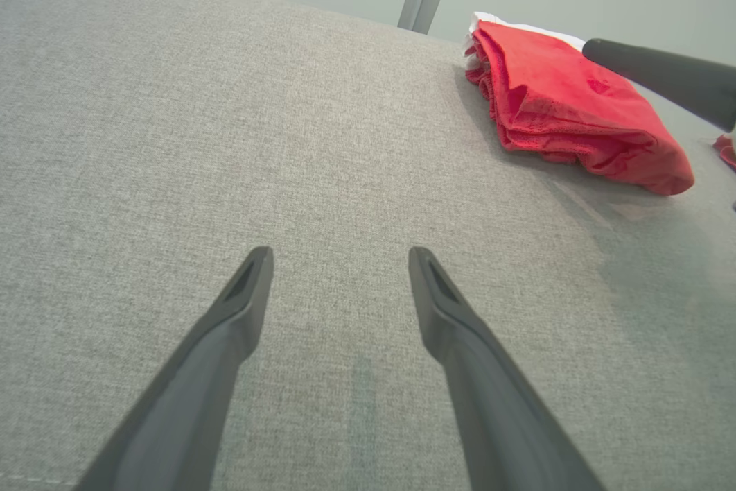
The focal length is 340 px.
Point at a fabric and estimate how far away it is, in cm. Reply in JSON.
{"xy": [572, 113], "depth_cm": 20.6}
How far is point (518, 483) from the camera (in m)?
0.05
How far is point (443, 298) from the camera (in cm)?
8.3
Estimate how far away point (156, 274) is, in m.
0.14
